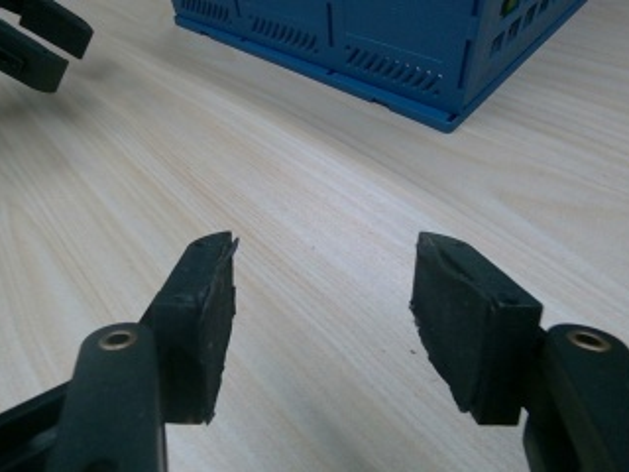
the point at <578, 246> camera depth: 18 centimetres
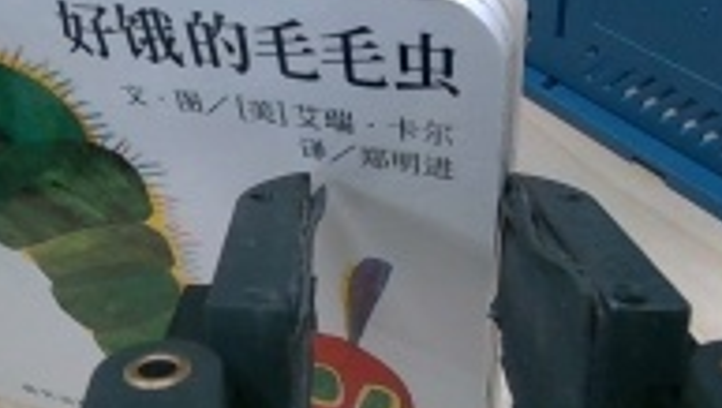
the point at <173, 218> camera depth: 12 centimetres
